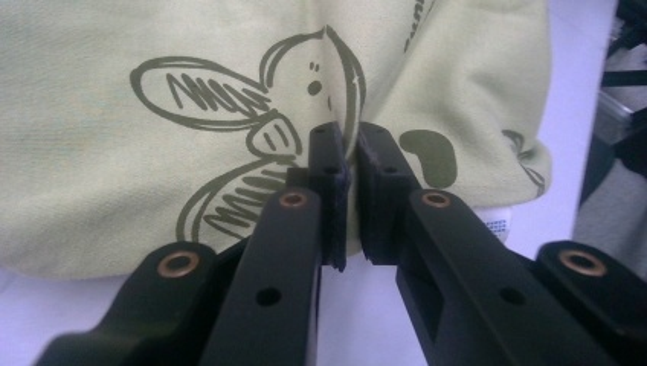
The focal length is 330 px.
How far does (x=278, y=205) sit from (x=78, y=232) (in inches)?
2.76

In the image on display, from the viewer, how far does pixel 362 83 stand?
0.130 meters

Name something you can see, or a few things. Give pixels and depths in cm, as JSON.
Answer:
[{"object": "shirt", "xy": [115, 174], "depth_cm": 10.7}]

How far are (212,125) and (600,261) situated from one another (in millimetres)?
118

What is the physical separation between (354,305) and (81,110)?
0.402ft

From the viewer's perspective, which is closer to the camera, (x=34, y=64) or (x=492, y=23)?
(x=34, y=64)

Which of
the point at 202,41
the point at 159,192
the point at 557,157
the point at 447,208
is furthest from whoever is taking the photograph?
the point at 557,157

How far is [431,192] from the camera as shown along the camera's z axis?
0.080 meters

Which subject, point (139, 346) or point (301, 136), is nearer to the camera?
point (139, 346)

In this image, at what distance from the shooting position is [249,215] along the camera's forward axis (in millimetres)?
116

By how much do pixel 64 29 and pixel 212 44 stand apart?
0.164 ft

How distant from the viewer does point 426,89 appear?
0.478ft

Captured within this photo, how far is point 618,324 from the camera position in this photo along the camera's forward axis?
0.050 m

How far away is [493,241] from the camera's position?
0.211 ft

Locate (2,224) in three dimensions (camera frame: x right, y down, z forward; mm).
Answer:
(-93, 12, 96)

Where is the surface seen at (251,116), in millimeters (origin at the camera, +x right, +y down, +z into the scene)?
(-28, -26, 129)

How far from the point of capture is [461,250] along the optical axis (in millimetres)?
62

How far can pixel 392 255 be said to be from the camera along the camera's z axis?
0.090 metres
